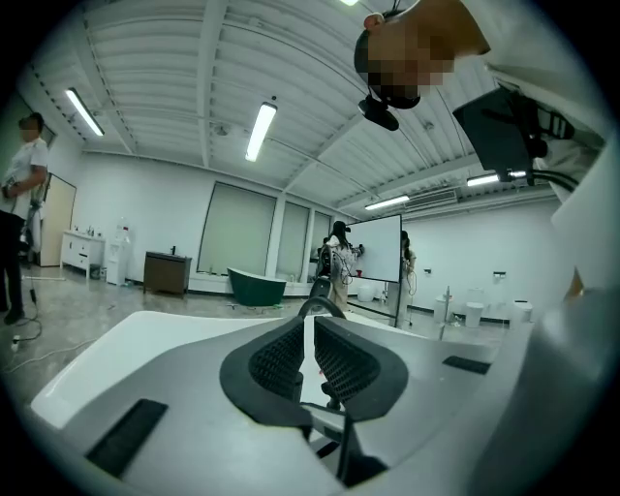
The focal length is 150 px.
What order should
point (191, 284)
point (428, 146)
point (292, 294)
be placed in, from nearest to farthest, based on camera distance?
point (428, 146) < point (191, 284) < point (292, 294)

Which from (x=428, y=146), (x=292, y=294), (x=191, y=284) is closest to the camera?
(x=428, y=146)

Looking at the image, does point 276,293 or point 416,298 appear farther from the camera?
point 416,298

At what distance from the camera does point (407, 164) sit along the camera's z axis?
8.168 ft

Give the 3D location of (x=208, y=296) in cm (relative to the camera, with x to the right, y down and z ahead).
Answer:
(-209.2, 102.1, 255.4)

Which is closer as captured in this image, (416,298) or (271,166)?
(271,166)

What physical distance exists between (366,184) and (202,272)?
4190 millimetres

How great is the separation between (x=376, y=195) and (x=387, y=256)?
1936 millimetres

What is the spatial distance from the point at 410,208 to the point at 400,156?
202.0 cm

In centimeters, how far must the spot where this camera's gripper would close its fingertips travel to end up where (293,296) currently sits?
363.4

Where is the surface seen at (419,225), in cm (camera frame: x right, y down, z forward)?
(346.5, -69.8, 402.6)

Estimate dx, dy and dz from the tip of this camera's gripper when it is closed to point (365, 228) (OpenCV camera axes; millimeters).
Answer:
(999, -405, 2495)

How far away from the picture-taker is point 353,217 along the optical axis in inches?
177.12

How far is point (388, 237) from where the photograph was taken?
7.255ft

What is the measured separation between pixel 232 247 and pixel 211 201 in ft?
3.56

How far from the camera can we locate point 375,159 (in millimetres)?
2508

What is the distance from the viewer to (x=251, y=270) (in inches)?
123.55

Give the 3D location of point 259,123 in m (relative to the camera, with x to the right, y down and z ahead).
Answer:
(-0.685, -1.630, 1.530)

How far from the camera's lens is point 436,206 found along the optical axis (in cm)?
342.4

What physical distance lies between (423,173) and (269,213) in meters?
3.62

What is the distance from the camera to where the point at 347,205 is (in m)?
3.88

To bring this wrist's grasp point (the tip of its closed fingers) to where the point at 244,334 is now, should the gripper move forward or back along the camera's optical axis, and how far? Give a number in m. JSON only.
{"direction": "back", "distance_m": 0.038}

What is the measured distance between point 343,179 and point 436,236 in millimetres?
3304

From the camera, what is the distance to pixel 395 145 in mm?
2119

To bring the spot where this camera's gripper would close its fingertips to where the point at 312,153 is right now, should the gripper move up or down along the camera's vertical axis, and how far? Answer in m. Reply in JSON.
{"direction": "up", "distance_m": 1.803}

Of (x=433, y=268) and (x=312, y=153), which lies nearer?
(x=312, y=153)

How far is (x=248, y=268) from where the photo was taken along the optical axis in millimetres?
3108
